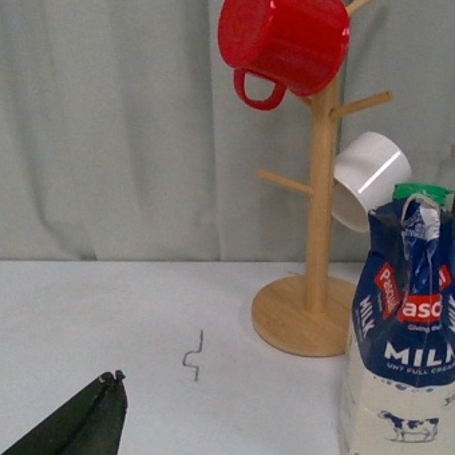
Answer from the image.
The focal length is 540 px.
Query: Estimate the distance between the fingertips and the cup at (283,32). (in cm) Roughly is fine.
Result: 30
